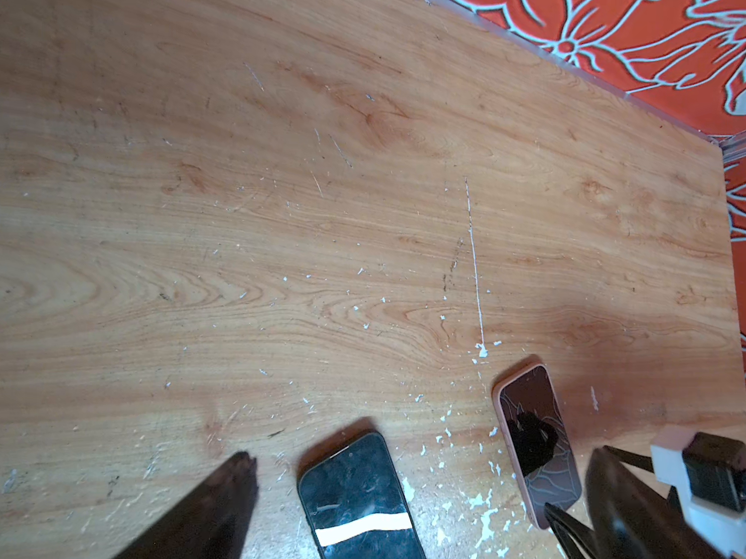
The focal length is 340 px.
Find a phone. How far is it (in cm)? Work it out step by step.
Location: (350, 489)
Opposite edges: (314, 539), (407, 506)
Size in pixels = √((407 − 314)² + (539 − 506)²) = 99 px
Real size ≈ 7.7 cm
Depth = focal length × real size / size in pixels = 340 × 7.7 / 99 = 26.4 cm
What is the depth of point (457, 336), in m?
0.34
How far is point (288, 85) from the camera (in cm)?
29.8
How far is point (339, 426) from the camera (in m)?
0.28
